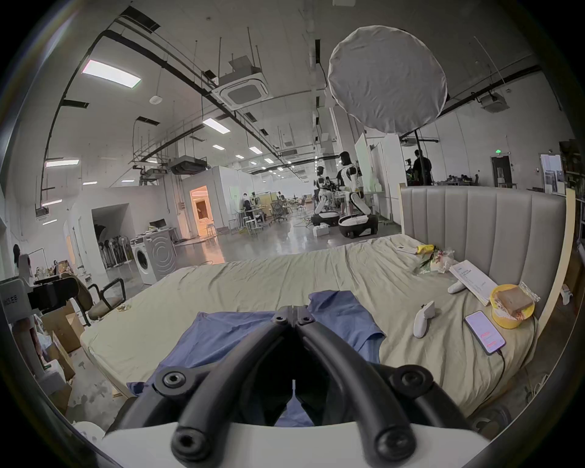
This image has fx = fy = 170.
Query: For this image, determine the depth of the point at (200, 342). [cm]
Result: About 45.0 centimetres
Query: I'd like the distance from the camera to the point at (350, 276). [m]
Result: About 0.747 metres
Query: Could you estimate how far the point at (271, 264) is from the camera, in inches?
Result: About 43.5 inches
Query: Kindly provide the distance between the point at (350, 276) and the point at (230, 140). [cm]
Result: About 826.5 centimetres
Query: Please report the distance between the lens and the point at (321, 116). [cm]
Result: About 623.6 centimetres
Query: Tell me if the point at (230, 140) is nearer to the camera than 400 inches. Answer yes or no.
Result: Yes
